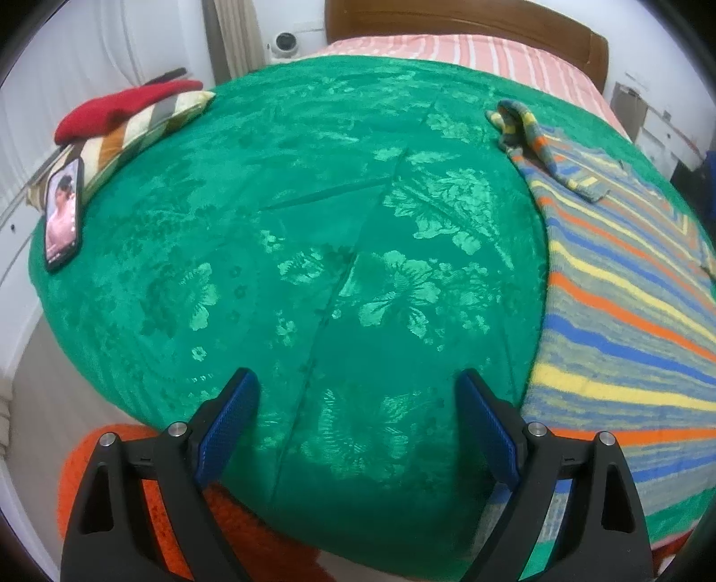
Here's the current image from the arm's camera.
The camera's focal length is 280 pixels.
<question>Which sits closer to the camera, pixel <466, 143> or pixel <330, 433>, in this frame?</question>
<answer>Pixel <330, 433>.</answer>
<question>Tell me how far into the scene pixel <414, 528> sits, measured from the camera.</question>
<answer>8.2 centimeters.</answer>
<question>In this photo, does pixel <543, 310> lie less than 30 centimeters from the point the shot was taken from? Yes or no?</question>
<answer>Yes.</answer>
